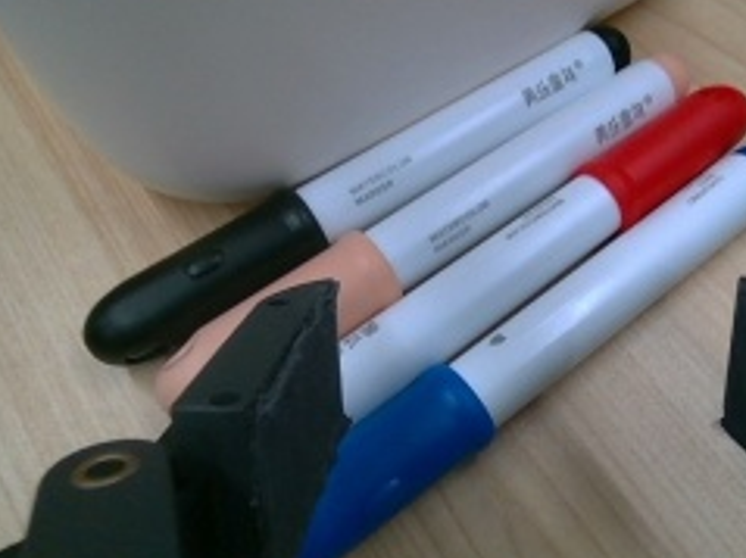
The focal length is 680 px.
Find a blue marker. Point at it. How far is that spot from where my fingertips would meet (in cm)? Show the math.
Where the fingertips would meet: at (530, 317), depth ≈ 11.2 cm
Blue marker: at (435, 425), depth ≈ 11.6 cm
Forward = object depth - fingertip depth = 11.6 - 11.2 = 0.4 cm
Right of the fingertips ≈ -1.6 cm
Down from the fingertips ≈ 1.9 cm
Total distance = √(forward² + right² + down²) = √(0.4² + (-1.6)² + 1.9²) = 2.5 cm
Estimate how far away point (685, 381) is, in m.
0.138
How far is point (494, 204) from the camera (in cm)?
13.9
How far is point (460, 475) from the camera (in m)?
0.127
